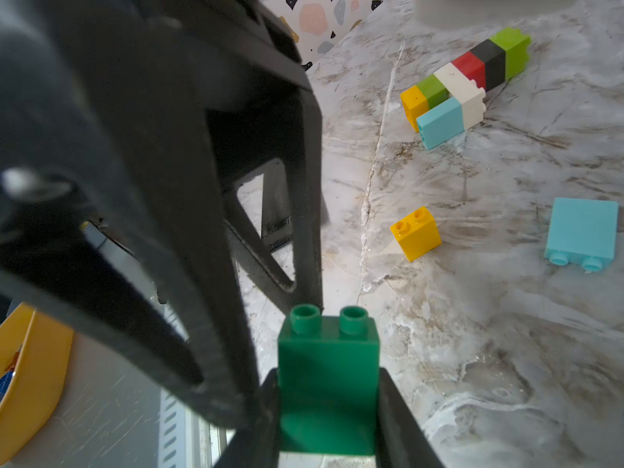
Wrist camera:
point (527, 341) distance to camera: 16.0 cm
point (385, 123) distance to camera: 32.5 cm
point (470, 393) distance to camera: 16.4 cm
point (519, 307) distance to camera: 17.0 cm
